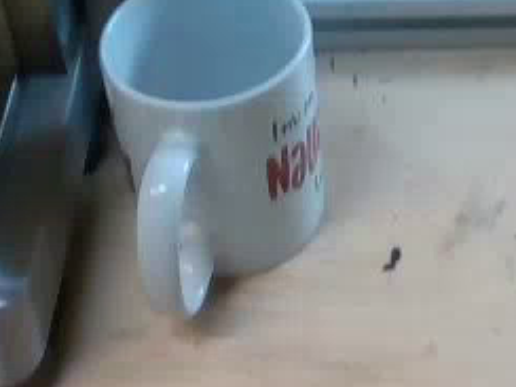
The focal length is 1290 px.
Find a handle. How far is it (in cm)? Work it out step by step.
Location: (172, 237)
Edges: (160, 144), (183, 316)
Apparent span = √((183 - 160)² + (316 - 144)²) = 174 px
Actual span ≈ 6.5 cm
Depth = focal length · actual span / apparent span = 1290 · 6.5 / 174 = 48.2 cm
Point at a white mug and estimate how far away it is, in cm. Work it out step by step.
Location: (208, 53)
Edges: (127, 156), (316, 120)
Apparent span = √((316 - 127)² + (156 - 120)²) = 192 px
Actual span ≈ 7.3 cm
Depth = focal length · actual span / apparent span = 1290 · 7.3 / 192 = 49.0 cm
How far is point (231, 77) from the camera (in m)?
0.529
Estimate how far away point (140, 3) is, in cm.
50.0
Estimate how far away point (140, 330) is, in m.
0.508
